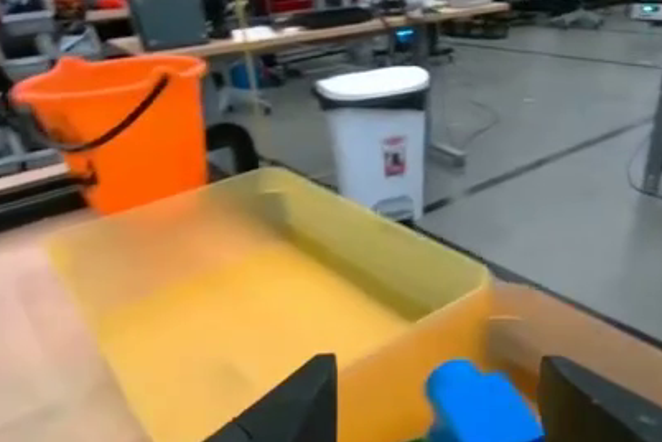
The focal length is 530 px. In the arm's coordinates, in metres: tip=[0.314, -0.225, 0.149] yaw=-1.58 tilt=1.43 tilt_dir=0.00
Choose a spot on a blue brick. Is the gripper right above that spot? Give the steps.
Blue brick: pixel (484, 436)
Going straight down, the gripper lands: below the picture
Gap right in the picture ≈ 0.018 m
Gap up in the picture ≈ 0.063 m
Picture right, in the arm's axes = (cos(yaw), sin(yaw)) = (cos(-1.58), sin(-1.58)) = (-0.009, -1.000)
Picture up, in the arm's axes = (-sin(yaw), cos(yaw)) = (1.000, -0.009)
Move = gap right × picture right + gap up × picture up = 0.018 × (-0.009, -1.000) + 0.063 × (1.000, -0.009) = (0.063, -0.019) m
Goal = tip + move = (0.314, -0.225) + (0.063, -0.019) = (0.377, -0.244) m
Distance to move = √(0.063² + (-0.019)²) = 0.066 m
Lined up (within 0.02 m)? 0.066 ≥ 0.02, so no
